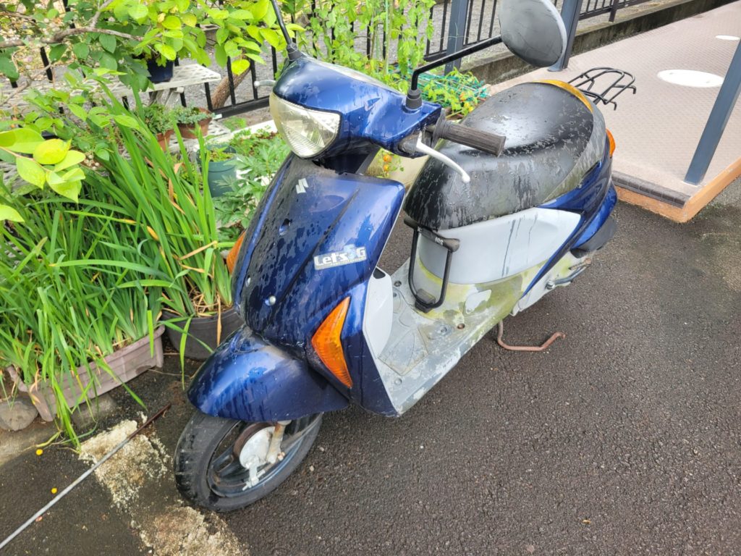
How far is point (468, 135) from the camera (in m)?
0.884
